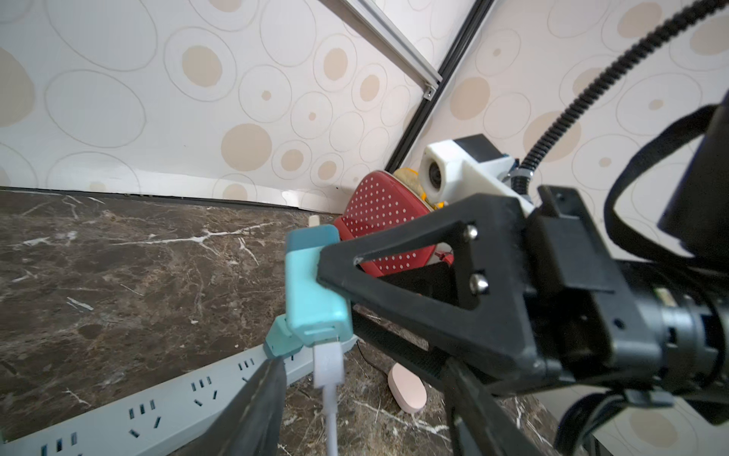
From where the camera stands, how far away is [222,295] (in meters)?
0.351

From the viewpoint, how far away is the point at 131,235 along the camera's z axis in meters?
0.353

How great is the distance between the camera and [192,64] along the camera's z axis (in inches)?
16.13

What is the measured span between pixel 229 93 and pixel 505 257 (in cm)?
53.1

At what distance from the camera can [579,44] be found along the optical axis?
54.3cm

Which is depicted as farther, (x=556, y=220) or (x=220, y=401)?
(x=220, y=401)

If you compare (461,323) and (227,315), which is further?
(227,315)

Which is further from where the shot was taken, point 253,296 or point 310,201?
point 310,201

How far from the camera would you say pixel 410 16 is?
0.572 metres

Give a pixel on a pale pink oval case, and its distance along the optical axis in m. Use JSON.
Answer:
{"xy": [406, 389], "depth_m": 0.348}

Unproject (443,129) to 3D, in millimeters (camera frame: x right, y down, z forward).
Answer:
(239, -268, 742)

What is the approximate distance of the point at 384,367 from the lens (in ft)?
1.288

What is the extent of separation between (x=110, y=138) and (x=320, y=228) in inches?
19.08

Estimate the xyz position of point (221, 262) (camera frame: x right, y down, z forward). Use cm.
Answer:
(-21.8, 5.0, 39.6)

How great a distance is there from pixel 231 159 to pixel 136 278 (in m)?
0.305

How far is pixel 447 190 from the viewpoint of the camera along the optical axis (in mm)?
171

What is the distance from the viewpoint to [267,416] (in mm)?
80

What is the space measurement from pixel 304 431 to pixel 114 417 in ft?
0.540

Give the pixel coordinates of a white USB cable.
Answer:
(328, 364)
